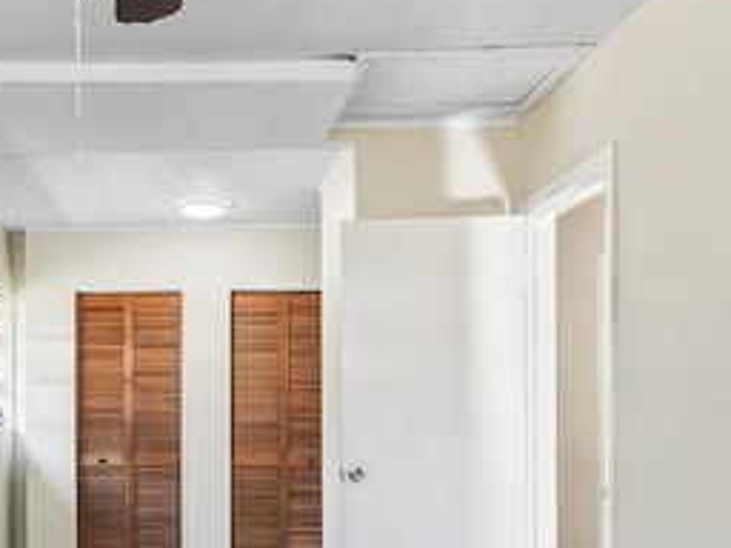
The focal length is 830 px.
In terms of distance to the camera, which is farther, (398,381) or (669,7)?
(398,381)

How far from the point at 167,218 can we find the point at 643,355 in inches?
132

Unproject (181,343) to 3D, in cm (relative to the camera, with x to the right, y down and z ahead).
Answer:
(-125, 47, 543)

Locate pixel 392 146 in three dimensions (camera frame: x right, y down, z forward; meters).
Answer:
(0.08, -0.52, 3.76)

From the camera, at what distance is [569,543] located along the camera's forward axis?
537 centimetres

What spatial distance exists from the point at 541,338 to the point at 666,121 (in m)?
1.14

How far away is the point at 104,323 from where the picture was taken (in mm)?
5362

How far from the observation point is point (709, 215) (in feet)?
7.97

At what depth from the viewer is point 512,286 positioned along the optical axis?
3.58 m

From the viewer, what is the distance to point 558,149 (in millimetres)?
3397

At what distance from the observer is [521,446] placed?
11.6 feet

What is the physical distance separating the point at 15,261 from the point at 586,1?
13.1ft

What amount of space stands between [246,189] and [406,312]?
1401mm

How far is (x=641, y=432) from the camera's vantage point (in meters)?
2.64

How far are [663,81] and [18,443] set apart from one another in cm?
429

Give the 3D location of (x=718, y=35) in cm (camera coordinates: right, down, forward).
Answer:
(85, -58, 245)

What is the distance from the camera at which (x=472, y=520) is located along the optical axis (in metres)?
3.46

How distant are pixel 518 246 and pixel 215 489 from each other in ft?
9.18

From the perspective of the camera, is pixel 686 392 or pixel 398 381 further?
pixel 398 381

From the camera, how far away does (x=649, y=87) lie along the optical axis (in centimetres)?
277
